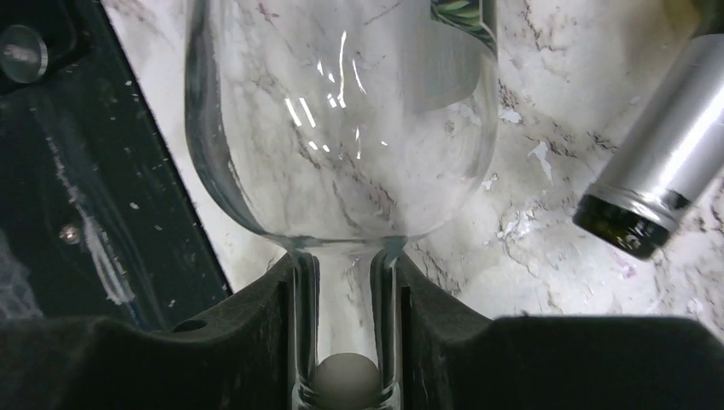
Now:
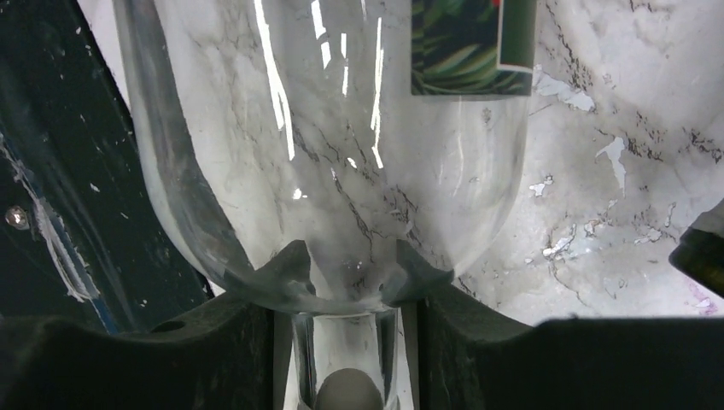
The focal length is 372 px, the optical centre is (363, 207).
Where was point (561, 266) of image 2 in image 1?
[512, 245]
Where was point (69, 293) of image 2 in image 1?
[108, 297]
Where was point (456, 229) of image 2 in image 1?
[426, 220]
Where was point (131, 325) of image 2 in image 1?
[161, 324]
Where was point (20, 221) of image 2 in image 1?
[71, 237]
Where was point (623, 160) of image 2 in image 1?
[548, 158]
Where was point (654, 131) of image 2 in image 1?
[567, 136]
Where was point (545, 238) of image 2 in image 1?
[497, 223]
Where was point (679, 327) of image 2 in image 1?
on the gripper
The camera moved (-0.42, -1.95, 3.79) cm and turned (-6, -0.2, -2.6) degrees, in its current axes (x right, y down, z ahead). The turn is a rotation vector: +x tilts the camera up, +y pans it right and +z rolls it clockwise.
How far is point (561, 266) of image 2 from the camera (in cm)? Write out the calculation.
In image 1: (512, 245)
Lens distortion: small
Corrected for the turn = (512, 245) rotated by (6, 0.2, 2.6) degrees = (512, 213)
Parallax in y = 213 - 266 = -53 px
Pixels from centre = 213 - 207 = 6 px
Depth = (focal length * move down - pixels from centre * move ahead) / parallax = (372 * (-1.95) - 6 * 3.79) / (-53) = (-725.4 - 22.74) / (-53) = -748.14 / (-53) = 14.1 cm
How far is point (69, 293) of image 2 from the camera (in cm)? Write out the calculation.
In image 1: (108, 297)
Lens distortion: small
Corrected for the turn = (108, 297) rotated by (6, 0.2, 2.6) degrees = (112, 245)
Parallax in y = 245 - 293 = -48 px
Pixels from centre = 245 - 207 = 38 px
Depth = (focal length * move down - pixels from centre * move ahead) / parallax = (372 * (-1.95) - 38 * 3.79) / (-48) = (-725.4 - 144.02) / (-48) = -869.42 / (-48) = 18.1 cm
